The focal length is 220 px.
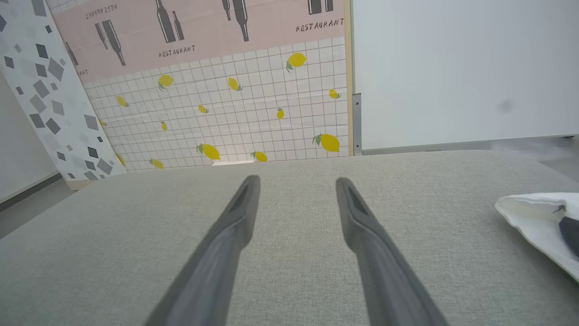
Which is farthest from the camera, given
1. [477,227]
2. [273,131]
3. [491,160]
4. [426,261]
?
[273,131]

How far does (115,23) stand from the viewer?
35.98 inches

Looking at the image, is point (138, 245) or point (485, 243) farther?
point (138, 245)

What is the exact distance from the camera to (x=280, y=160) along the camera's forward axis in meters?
1.068

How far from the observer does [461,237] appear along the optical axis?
9.82 inches

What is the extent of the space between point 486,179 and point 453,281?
0.738ft

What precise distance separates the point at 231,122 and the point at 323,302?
0.931m

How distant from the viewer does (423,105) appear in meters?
1.012

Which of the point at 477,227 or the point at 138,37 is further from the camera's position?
the point at 138,37

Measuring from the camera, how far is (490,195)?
30.9cm

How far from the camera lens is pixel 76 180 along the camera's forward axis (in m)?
1.402

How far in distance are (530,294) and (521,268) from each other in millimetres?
29

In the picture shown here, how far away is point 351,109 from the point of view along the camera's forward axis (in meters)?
0.920

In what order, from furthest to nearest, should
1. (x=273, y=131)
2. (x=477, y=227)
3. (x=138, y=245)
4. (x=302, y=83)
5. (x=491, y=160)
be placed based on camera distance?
(x=273, y=131), (x=302, y=83), (x=491, y=160), (x=138, y=245), (x=477, y=227)

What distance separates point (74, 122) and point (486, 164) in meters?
1.737

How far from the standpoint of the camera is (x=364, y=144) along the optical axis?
1142mm

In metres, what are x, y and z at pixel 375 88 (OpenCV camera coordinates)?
(0.389, -0.332, 1.013)

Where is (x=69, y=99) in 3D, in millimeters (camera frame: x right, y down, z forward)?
(-1148, -326, 1123)

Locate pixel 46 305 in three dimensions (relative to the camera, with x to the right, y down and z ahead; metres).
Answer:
(-0.301, 0.177, 0.257)

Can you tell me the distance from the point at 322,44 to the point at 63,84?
4.279ft

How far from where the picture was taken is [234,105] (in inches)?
39.20

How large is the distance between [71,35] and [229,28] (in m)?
0.770

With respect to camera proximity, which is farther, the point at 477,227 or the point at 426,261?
the point at 477,227
